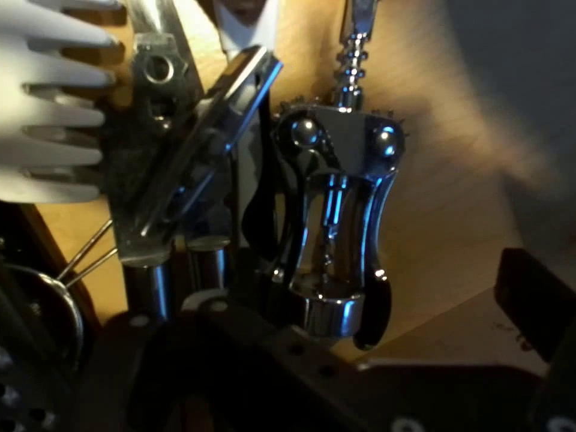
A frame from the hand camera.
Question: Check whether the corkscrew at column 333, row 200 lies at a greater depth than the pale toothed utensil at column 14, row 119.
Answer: yes

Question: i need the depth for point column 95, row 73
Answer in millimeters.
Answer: Close to 132 mm.

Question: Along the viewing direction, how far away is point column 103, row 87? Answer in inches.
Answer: Around 5.4 in.

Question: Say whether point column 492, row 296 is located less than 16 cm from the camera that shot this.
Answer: no

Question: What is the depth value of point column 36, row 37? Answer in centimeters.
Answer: Depth: 12.5 cm.

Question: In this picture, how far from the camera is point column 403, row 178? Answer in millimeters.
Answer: 199 mm or so.

